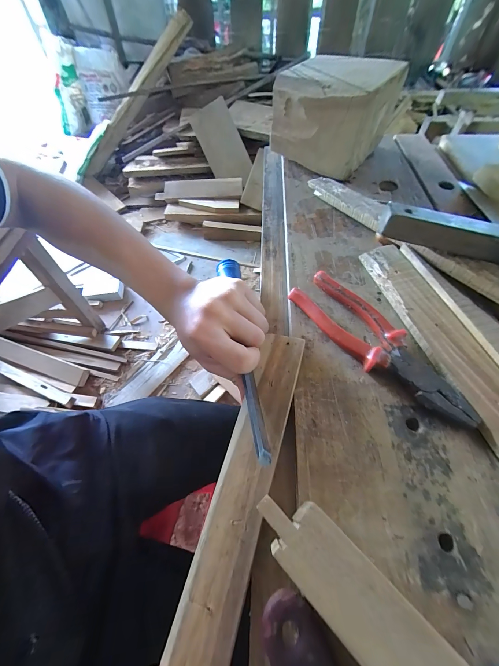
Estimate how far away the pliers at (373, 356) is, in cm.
23.7
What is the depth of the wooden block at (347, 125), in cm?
40.9
